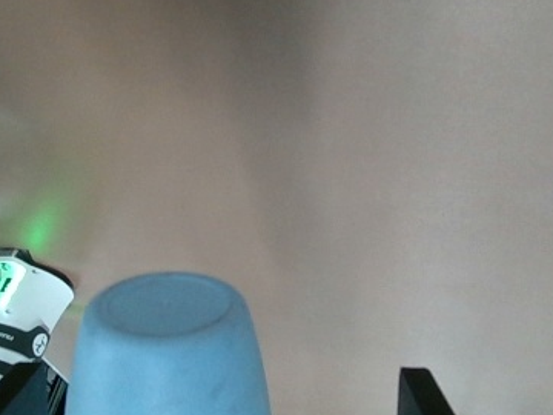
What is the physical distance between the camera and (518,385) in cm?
103.6

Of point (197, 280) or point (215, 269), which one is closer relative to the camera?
point (197, 280)

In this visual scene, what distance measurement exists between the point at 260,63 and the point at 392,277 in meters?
0.39

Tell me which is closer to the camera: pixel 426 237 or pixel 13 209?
pixel 426 237

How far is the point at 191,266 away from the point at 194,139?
0.29 metres

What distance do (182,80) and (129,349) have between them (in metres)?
0.47

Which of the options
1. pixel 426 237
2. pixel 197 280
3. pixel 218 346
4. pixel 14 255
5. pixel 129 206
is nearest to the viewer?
pixel 218 346

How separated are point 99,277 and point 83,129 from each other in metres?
0.36

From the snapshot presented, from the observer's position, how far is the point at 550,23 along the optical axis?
1.556 feet

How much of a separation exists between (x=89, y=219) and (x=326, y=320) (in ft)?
1.30

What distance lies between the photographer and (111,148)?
689 millimetres

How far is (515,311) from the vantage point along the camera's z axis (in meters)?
0.84

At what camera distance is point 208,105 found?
0.61 metres

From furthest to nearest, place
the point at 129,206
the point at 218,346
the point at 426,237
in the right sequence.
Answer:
the point at 129,206 > the point at 426,237 > the point at 218,346

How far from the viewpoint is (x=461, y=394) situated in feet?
3.63

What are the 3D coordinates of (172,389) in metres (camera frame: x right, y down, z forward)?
(-0.024, 0.041, 0.136)

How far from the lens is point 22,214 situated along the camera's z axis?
0.85 m

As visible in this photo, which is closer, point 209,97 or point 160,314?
point 160,314

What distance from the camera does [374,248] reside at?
770mm

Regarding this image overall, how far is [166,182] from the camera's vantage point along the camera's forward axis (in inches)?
28.59

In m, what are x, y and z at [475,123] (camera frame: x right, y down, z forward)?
(0.190, -0.081, 0.572)

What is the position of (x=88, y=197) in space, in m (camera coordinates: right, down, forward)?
(-0.249, -0.014, 0.780)
